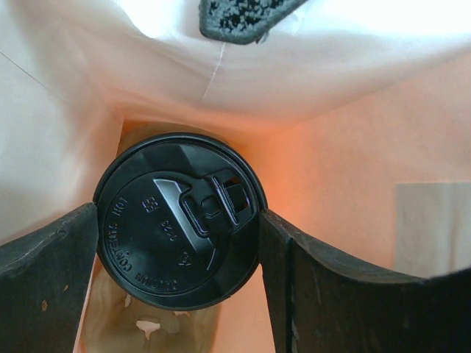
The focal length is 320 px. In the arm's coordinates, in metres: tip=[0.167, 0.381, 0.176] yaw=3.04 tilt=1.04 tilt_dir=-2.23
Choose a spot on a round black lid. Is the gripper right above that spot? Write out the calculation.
Round black lid: pixel (175, 184)
Spot straight below the gripper: (177, 212)
Gap right in the image ≈ -0.001 m
Gap up in the image ≈ 0.013 m
Image right, in the arm's axes = (cos(yaw), sin(yaw)) = (cos(3.04), sin(3.04)) = (-0.995, 0.101)
Image up, in the arm's axes = (-sin(yaw), cos(yaw)) = (-0.101, -0.995)
Move = gap right × image right + gap up × image up = -0.001 × (-0.995, 0.101) + 0.013 × (-0.101, -0.995) = (0.000, -0.013) m
New position = tip + move = (0.167, 0.381) + (0.000, -0.013) = (0.167, 0.368) m
Distance to move = √(0.000² + (-0.013)²) = 0.013 m
Lined up (within 0.02 m)? 0.013 < 0.02, so yes
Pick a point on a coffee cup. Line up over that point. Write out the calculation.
Coffee cup: pixel (161, 254)
Spot straight below the gripper: (177, 212)
Gap right in the image ≈ -0.008 m
Gap up in the image ≈ -0.019 m
Image right, in the arm's axes = (cos(yaw), sin(yaw)) = (cos(3.04), sin(3.04)) = (-0.995, 0.101)
Image up, in the arm's axes = (-sin(yaw), cos(yaw)) = (-0.101, -0.995)
Move = gap right × image right + gap up × image up = -0.008 × (-0.995, 0.101) + (-0.019) × (-0.101, -0.995) = (0.010, 0.018) m
New position = tip + move = (0.167, 0.381) + (0.010, 0.018) = (0.177, 0.399) m
Distance to move = √(0.010² + 0.018²) = 0.021 m
Lined up to begin with (within 0.02 m)? 0.021 ≥ 0.02, so no
